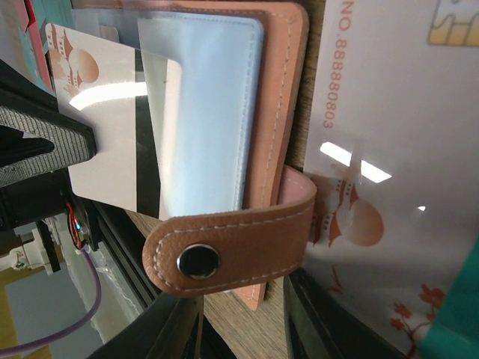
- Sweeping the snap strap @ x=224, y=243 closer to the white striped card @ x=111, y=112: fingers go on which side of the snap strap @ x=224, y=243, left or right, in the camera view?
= right
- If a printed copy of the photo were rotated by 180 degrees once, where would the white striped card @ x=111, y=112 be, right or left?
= right
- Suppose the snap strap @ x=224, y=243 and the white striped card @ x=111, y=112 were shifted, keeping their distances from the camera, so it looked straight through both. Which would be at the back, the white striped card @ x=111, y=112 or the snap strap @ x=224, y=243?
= the white striped card
